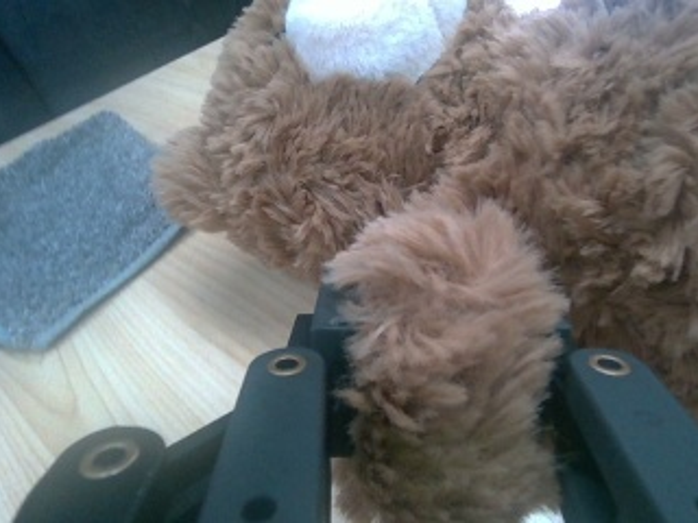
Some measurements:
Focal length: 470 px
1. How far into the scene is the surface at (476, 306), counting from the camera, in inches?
3.1 in
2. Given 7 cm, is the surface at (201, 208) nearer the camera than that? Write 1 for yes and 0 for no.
0
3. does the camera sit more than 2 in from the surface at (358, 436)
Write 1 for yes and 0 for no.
1
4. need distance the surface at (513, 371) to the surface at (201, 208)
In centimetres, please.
11.6 cm
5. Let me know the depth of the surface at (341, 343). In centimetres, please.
7.8 cm
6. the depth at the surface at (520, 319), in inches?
3.0 in
